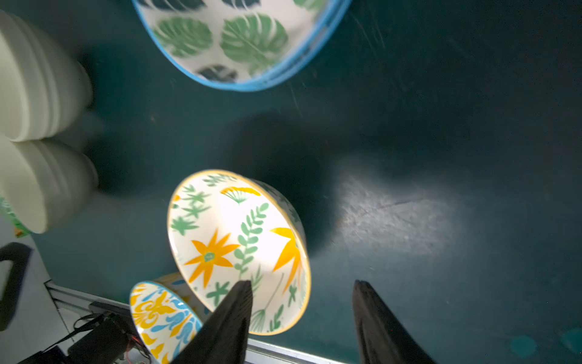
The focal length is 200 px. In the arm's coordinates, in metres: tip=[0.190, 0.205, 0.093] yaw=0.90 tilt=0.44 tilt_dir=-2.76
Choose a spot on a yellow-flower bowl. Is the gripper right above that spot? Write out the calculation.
Yellow-flower bowl: pixel (235, 246)
Where the gripper would land: (333, 217)
Error right in the picture: about -0.083 m
Error up in the picture: about -0.030 m
Picture right, in the arm's axes = (cos(yaw), sin(yaw)) = (cos(0.90), sin(0.90)) = (0.622, 0.783)
Picture up, in the arm's axes = (-sin(yaw), cos(yaw)) = (-0.783, 0.622)
Move = error right * picture right + error up * picture up = -0.083 * (0.622, 0.783) + (-0.030) * (-0.783, 0.622) = (-0.028, -0.084) m
Target = tip + move = (0.190, 0.205) + (-0.028, -0.084) = (0.162, 0.121) m
Distance to move = sqrt((-0.028)^2 + (-0.084)^2) = 0.089 m
Lined up (within 0.02 m)? 0.089 >= 0.02, so no
